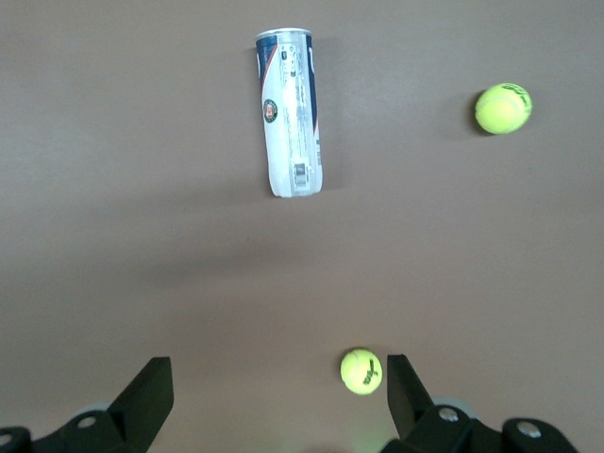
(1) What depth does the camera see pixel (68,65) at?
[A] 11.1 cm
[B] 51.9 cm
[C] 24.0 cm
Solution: B
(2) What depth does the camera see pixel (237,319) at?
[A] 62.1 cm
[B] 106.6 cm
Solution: A
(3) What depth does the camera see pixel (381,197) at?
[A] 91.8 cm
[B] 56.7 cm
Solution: B
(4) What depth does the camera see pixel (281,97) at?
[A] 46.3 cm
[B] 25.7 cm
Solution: A
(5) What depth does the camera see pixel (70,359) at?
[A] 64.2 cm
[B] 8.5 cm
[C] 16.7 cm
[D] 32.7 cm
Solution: A
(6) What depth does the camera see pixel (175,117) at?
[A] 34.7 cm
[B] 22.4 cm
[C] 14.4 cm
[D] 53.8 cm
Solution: D
